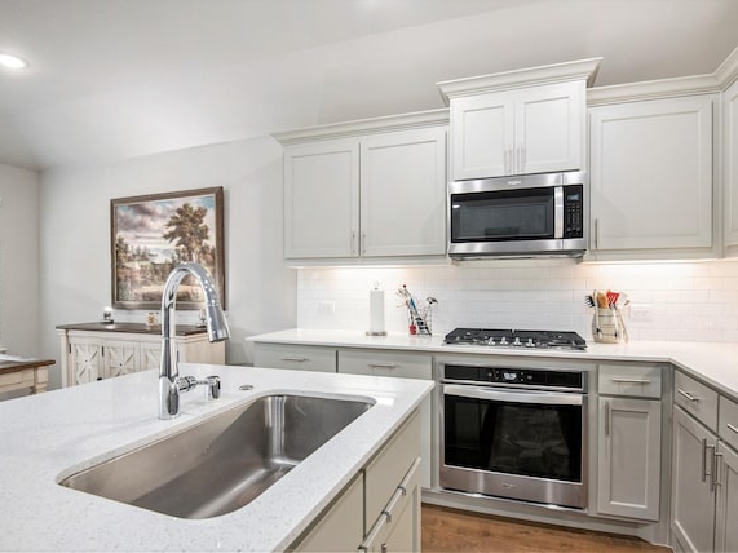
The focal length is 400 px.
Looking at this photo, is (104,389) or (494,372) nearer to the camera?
(104,389)

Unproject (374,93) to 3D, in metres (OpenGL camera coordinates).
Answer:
(0.04, 1.29, -2.81)

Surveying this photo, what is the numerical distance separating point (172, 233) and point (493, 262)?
287 cm

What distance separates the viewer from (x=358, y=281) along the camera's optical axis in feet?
10.1

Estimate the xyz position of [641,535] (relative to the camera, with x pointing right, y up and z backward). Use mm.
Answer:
(1425, -1352, -2012)

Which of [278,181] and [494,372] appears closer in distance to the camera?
[494,372]

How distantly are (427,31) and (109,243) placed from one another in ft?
12.0

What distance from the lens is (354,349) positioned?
2493mm

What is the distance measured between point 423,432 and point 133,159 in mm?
3710

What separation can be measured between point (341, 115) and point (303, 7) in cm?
93

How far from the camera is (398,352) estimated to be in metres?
2.39

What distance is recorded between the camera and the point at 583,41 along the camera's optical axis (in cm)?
220

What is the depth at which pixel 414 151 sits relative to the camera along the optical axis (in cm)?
259

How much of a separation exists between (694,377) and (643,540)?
996mm

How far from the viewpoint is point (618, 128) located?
217 centimetres

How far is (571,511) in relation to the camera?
2.04m

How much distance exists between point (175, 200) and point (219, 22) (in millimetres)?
1852

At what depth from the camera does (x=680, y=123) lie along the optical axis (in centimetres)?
209

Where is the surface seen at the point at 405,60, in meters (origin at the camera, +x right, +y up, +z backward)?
(0.23, 1.37, -2.51)

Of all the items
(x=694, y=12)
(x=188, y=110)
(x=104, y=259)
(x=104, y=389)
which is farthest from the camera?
(x=104, y=259)

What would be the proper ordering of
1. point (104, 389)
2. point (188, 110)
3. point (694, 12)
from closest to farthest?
point (104, 389), point (694, 12), point (188, 110)

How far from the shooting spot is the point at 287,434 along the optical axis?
132cm
